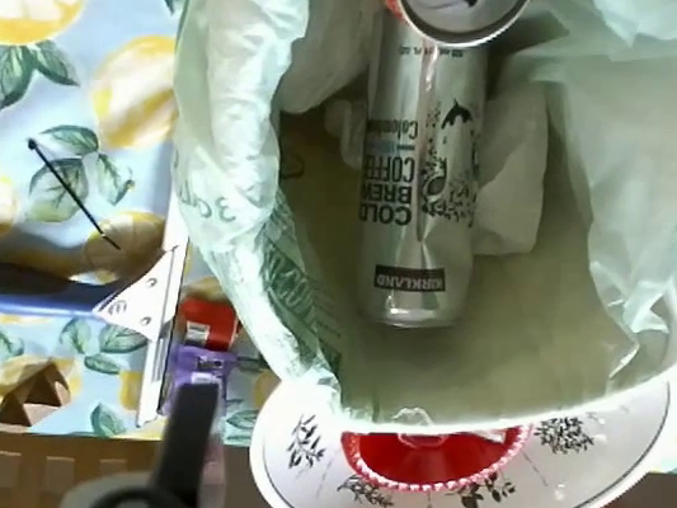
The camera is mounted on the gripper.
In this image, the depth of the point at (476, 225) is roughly 0.475 m.
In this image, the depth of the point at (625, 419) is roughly 0.755 m.
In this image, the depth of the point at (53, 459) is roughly 0.963 m.
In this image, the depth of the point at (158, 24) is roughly 0.533 m.
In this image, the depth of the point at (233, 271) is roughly 0.381 m.
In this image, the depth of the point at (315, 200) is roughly 0.509 m.
